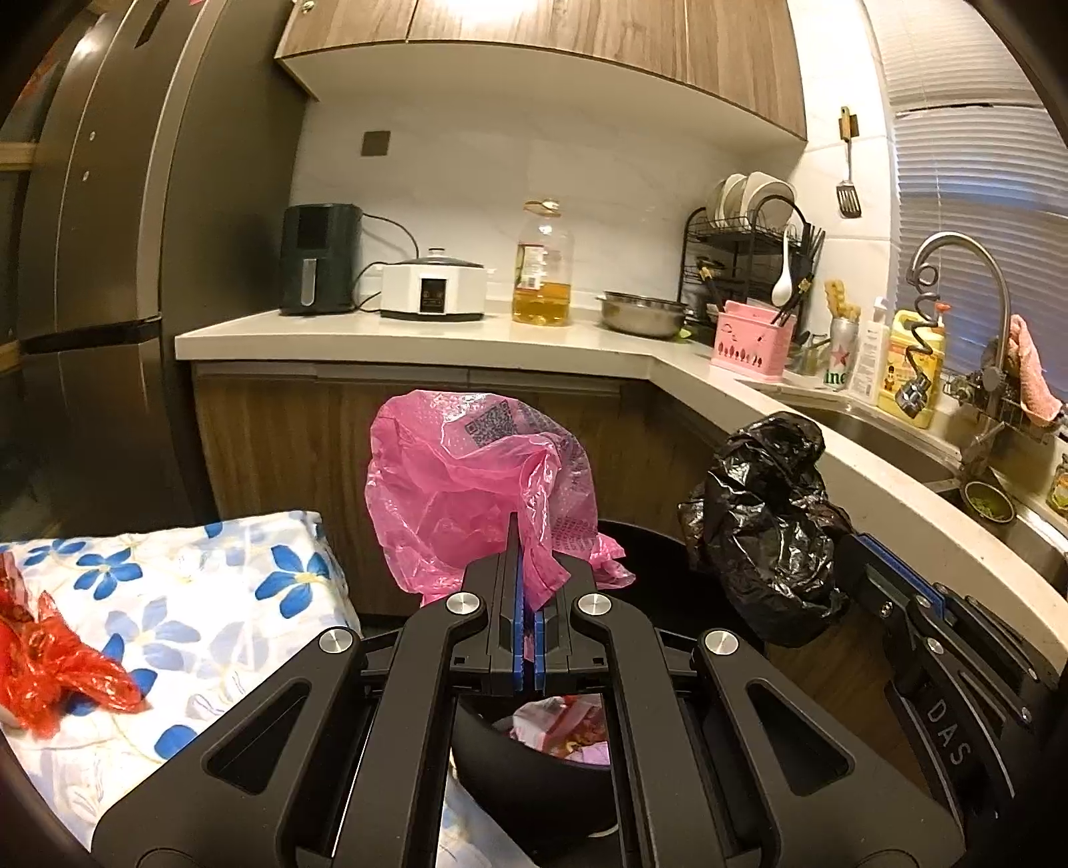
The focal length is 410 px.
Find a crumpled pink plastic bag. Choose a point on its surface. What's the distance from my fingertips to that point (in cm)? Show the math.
Where the fingertips would meet: pixel (528, 530), depth ≈ 13.1 cm
Crumpled pink plastic bag: pixel (468, 481), depth ≈ 11.5 cm
Forward = object depth - fingertip depth = 11.5 - 13.1 = -1.6 cm
Right of the fingertips ≈ -1.7 cm
Down from the fingertips ≈ -1.8 cm
Total distance = √(forward² + right² + down²) = √((-1.6)² + (-1.7)² + (-1.8)²) = 2.9 cm
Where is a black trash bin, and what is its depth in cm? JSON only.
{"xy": [528, 768], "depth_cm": 14.5}
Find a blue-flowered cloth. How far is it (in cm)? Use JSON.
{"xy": [201, 601], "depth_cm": 25.2}
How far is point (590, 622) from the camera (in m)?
0.075
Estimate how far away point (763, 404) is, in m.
0.468
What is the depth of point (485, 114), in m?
1.000
